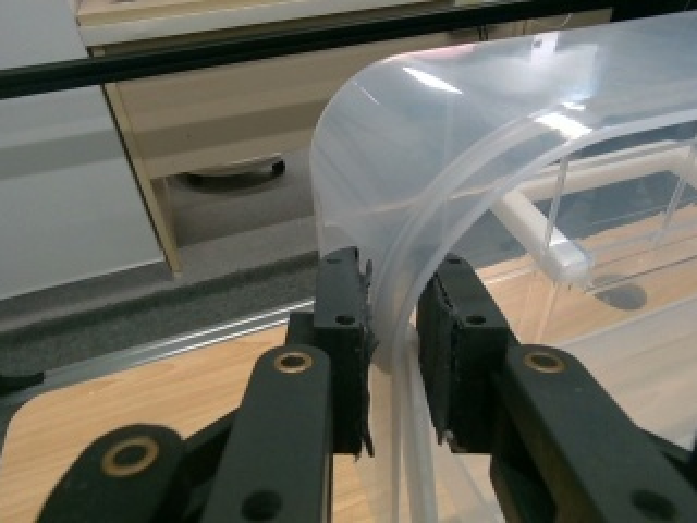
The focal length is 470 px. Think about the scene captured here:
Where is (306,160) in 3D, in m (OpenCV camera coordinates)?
(-0.183, -0.433, 2.021)

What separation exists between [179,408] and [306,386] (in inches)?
13.81

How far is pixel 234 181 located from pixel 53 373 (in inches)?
38.95

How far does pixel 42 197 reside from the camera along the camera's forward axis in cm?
118.2

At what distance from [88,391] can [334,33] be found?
2.582 feet

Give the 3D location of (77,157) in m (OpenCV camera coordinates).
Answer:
(-0.677, -0.258, 1.161)

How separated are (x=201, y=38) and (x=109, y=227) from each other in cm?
56.7

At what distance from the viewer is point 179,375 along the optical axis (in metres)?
0.41

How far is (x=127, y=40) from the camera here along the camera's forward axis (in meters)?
1.07

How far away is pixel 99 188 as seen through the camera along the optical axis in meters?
1.22

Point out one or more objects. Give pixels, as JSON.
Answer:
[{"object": "lid", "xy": [401, 219]}]

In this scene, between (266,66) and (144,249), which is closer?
(266,66)

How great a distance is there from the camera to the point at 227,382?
0.40m

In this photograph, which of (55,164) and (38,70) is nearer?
(38,70)

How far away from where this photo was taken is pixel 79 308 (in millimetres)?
1373

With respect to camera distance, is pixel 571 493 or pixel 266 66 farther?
pixel 266 66

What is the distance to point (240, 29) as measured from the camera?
113.8 centimetres

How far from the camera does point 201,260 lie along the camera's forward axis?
152.7 centimetres
